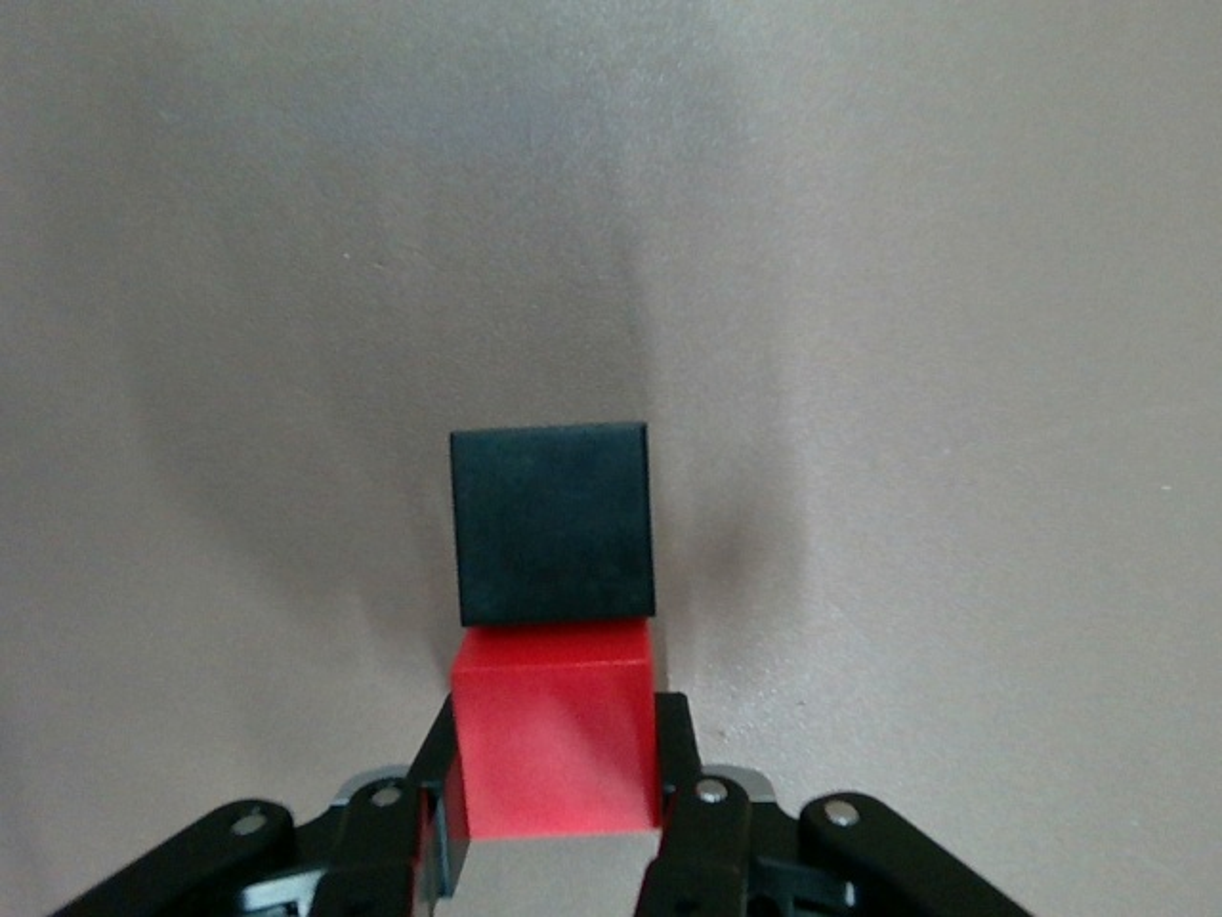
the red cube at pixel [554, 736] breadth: 3 cm
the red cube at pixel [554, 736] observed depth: 12 cm
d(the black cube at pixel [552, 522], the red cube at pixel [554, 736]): 4 cm
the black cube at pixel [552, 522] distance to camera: 13 cm
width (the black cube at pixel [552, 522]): 3 cm
